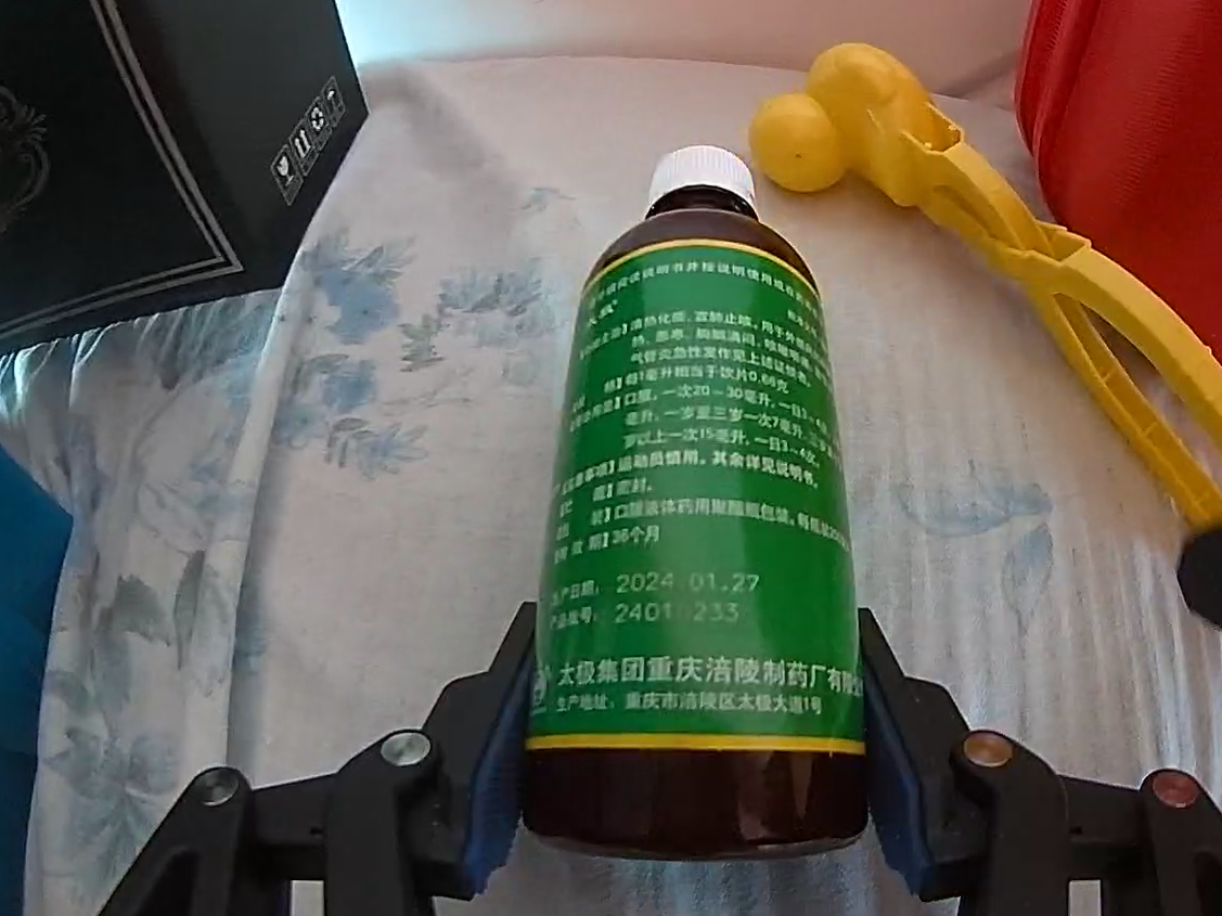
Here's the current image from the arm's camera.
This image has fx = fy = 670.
Check whether the brown bottle @ <699, 713> measures more than 20mm from side to side. Yes or no?

yes

What's the range from the camera to the brown bottle @ <699, 713> (mm)?

78

distance camera the white cloth @ <301, 478>
Report lengths in mm.

168

